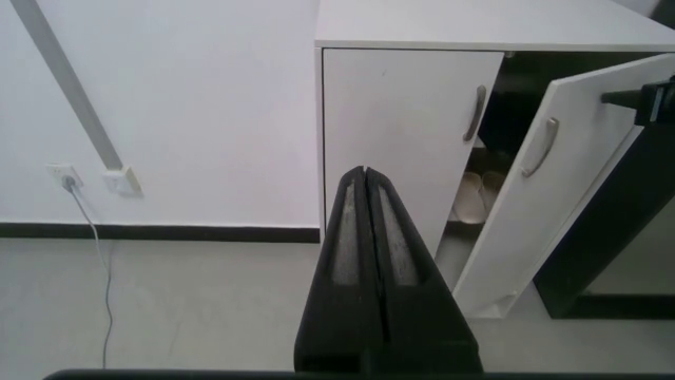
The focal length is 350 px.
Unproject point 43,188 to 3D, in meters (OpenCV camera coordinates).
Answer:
(-0.853, -0.021, 0.991)

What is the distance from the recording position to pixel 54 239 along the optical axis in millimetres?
1140

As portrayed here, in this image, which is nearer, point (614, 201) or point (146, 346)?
point (614, 201)

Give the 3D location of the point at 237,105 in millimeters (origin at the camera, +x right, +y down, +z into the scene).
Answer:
(-229, -211, 799)

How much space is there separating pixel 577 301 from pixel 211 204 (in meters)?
1.081

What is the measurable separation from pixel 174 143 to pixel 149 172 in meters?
0.142

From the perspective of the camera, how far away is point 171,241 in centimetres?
113.7

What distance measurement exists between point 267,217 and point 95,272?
55.8 centimetres

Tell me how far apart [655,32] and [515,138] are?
0.742ft

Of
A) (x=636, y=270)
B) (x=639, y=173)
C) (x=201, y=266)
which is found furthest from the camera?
(x=201, y=266)

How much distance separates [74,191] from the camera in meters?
0.997

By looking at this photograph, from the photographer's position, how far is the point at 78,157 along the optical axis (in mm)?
911

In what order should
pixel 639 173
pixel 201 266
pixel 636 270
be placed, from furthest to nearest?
pixel 201 266 > pixel 636 270 > pixel 639 173

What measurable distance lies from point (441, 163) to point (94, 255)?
1115 mm

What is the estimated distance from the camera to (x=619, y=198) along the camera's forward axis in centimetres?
70.0

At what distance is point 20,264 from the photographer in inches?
42.28

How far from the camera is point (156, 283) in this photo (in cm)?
103.3

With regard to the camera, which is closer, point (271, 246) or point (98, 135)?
point (98, 135)

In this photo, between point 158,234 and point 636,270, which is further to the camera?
point 158,234

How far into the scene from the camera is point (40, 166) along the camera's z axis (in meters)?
0.934

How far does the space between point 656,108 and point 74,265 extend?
140.7 cm

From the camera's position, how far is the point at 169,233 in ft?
3.637

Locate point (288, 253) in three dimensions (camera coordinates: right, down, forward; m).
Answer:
(-0.155, 0.189, 1.115)
